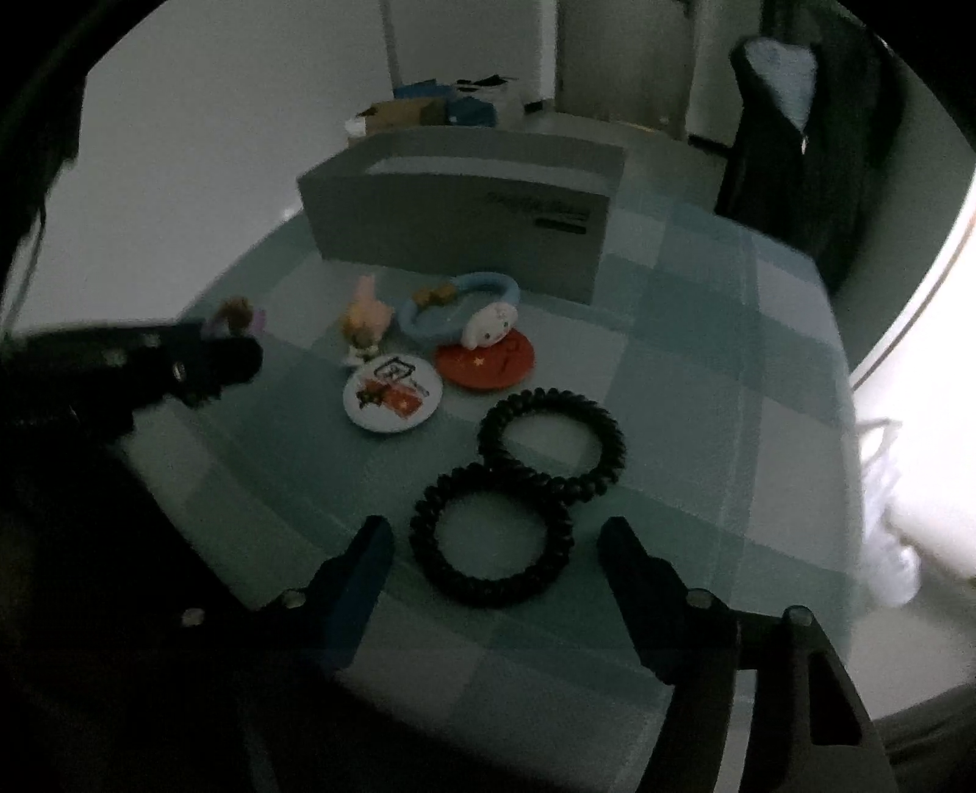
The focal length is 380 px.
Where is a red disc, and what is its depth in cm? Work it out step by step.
Pixel: (503, 365)
Edge pixels: (441, 375), (534, 352)
Apparent span = sqrt((534 - 441)^2 + (375 - 352)^2) = 96 px
Physical span: about 4.0 cm
Depth = focal length * physical span / apparent span = 380 * 4.0 / 96 = 15.8 cm
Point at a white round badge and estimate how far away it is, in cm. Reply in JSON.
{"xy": [394, 392], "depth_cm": 14.4}
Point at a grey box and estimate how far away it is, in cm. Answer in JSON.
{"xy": [425, 199], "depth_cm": 15.5}
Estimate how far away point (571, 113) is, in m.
1.726
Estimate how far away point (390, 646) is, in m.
0.100
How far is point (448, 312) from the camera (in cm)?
17.7
